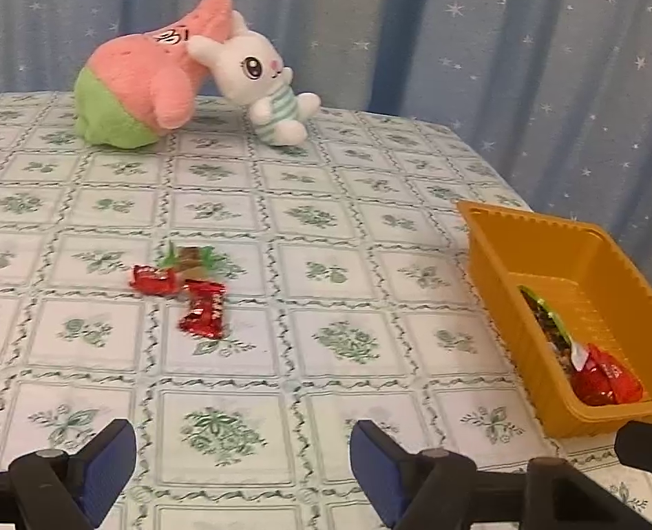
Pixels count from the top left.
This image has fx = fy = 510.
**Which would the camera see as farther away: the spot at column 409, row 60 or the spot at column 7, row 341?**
spot at column 409, row 60

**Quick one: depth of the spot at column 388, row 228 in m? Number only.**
0.543

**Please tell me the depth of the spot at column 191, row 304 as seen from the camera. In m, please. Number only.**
0.374

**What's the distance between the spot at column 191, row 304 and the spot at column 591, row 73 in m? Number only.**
0.877

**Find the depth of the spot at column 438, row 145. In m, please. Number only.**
0.799

